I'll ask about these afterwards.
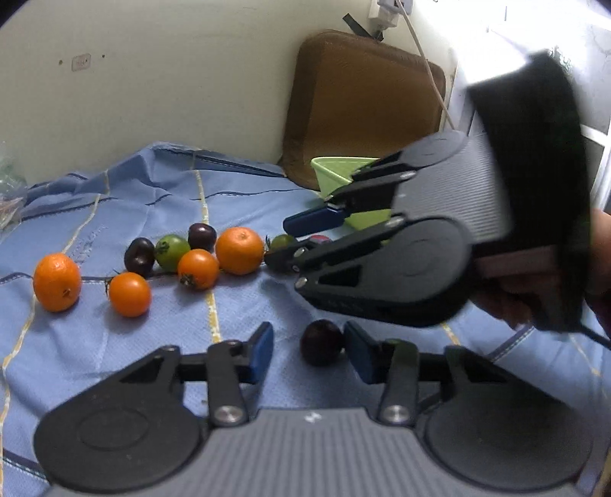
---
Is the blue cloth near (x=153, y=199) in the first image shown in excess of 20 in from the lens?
No.
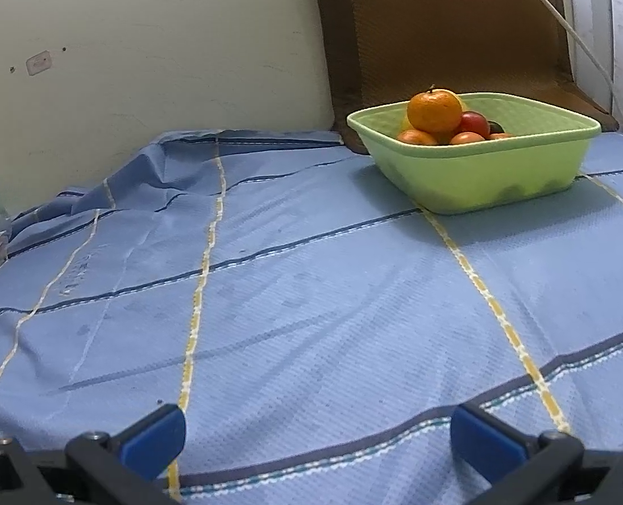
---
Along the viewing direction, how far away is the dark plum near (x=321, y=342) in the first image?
Roughly 5.7 in.
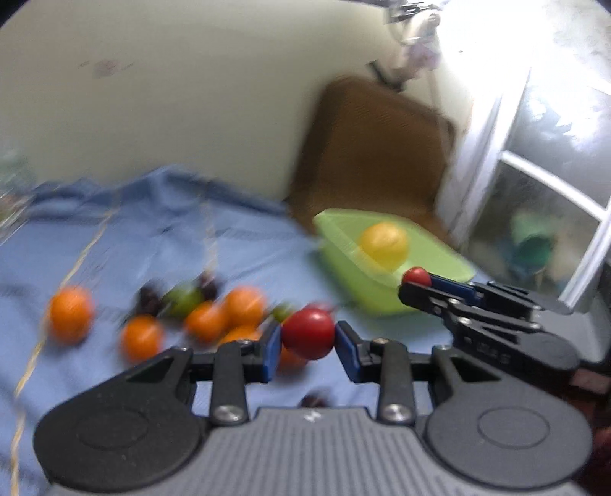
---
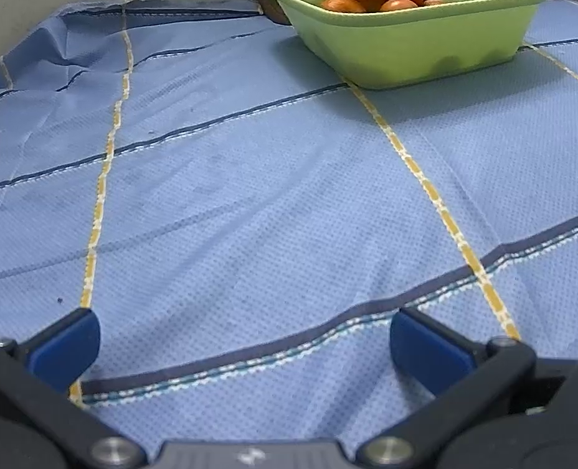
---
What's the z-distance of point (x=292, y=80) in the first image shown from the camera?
Roughly 16.1 in.
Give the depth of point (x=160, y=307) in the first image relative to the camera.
Roughly 6.9 in.
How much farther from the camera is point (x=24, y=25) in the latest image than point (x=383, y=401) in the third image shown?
14.4 in.
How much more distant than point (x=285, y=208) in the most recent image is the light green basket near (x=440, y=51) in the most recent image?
Roughly 2.1 in.
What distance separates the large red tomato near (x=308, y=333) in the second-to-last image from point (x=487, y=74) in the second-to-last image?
Roughly 29.9 in.
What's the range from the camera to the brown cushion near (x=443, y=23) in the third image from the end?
Roughly 18.6 in.
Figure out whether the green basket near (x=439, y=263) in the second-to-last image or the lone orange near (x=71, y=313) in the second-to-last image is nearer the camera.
The lone orange.
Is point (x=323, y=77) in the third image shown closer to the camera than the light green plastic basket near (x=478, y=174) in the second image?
No.
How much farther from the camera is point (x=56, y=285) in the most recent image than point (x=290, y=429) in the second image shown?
1.2 in.
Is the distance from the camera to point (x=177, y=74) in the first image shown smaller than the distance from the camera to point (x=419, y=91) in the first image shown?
Yes.
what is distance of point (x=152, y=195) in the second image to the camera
Roughly 18.0 in.
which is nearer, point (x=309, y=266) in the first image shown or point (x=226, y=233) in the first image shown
Point (x=309, y=266) in the first image shown.
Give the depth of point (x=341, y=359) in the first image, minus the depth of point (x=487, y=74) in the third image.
-13.1 in.
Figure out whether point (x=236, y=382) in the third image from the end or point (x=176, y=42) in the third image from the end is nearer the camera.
Point (x=236, y=382) in the third image from the end.
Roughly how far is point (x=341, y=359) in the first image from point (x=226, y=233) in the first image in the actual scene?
Roughly 4.8 in.
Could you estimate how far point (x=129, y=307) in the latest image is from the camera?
Roughly 6.8 in.
